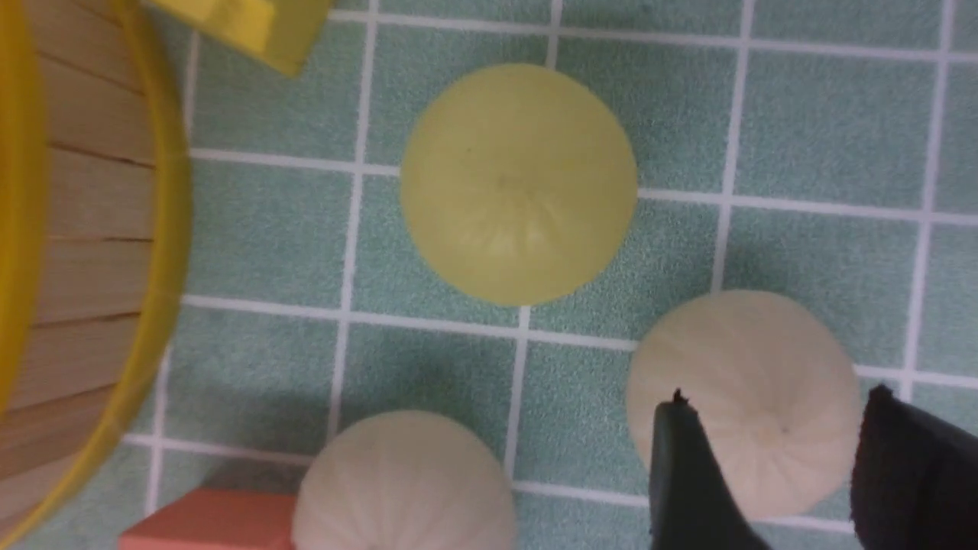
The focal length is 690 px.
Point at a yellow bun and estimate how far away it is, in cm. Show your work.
Location: (521, 174)
Opposite edges: (480, 298), (555, 72)
Apparent span = √((555 − 480)² + (298 − 72)²) = 238 px
Real span ≈ 5.4 cm
Distance = focal length × real span / apparent span = 690 × 5.4 / 238 = 15.7 cm
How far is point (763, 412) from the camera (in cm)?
14.1
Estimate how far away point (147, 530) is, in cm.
16.2
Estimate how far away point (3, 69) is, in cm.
13.4
